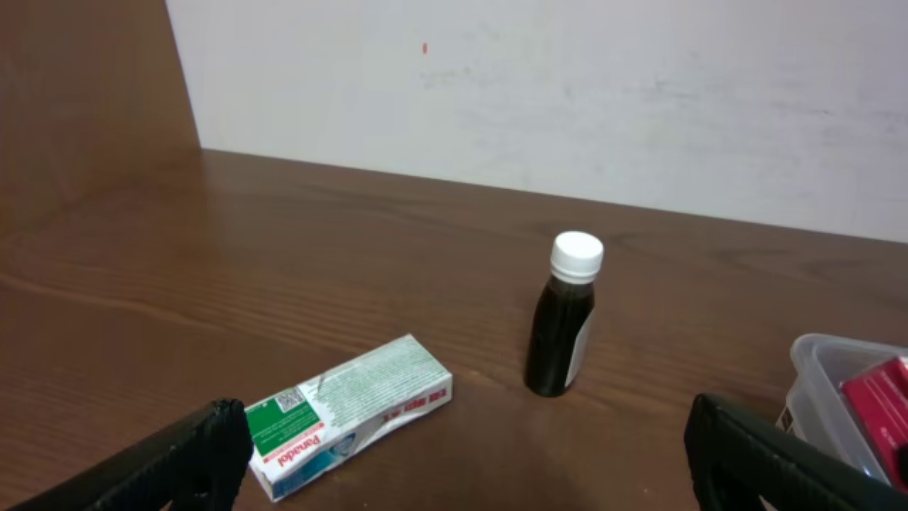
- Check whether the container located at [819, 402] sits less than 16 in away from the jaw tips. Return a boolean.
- true
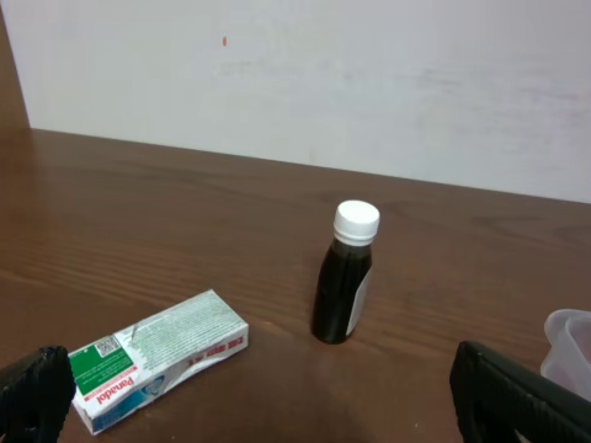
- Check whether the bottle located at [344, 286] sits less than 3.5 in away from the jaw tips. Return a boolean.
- false
